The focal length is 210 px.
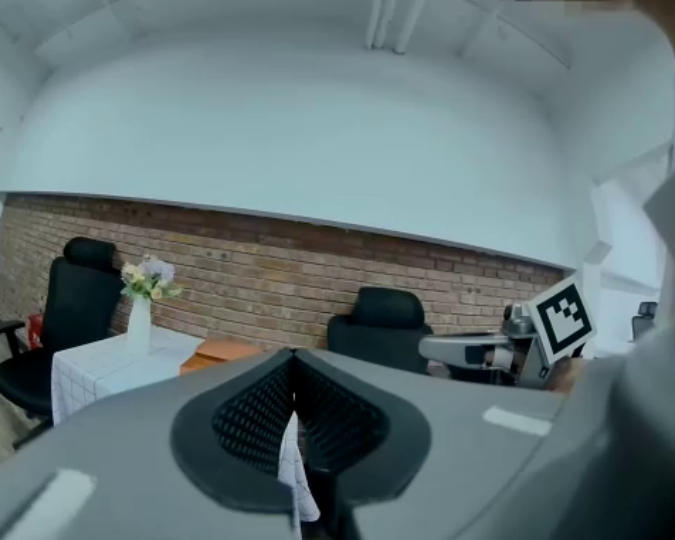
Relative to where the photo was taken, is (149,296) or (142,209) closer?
(149,296)

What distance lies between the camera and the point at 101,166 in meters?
0.707

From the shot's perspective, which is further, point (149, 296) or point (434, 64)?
point (434, 64)

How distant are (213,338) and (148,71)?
6.312ft

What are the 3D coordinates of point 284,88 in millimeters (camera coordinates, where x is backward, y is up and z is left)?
(-935, 1028, 257)

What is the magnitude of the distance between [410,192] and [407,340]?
708 millimetres

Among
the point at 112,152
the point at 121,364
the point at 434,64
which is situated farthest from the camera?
the point at 434,64

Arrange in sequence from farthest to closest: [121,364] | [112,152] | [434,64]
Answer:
[434,64] → [112,152] → [121,364]

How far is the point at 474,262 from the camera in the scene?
1237mm

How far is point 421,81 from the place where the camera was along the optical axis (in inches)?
43.77

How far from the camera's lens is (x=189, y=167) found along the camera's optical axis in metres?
0.826

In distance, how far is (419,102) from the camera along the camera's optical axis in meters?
1.089

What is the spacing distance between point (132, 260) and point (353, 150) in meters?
1.371

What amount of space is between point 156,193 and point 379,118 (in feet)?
4.165

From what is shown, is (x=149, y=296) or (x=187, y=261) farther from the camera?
(x=187, y=261)

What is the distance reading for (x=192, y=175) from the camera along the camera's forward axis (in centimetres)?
82.9

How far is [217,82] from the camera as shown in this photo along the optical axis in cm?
86.0

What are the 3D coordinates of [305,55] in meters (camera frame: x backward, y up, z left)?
(-0.971, 1.359, 0.132)

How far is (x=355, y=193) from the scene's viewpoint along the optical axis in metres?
0.975

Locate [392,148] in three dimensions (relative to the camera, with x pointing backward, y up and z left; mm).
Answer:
(-1028, 627, -308)

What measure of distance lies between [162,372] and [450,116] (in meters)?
1.933

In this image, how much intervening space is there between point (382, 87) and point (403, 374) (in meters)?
1.517

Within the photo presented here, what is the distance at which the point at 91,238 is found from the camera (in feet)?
2.434
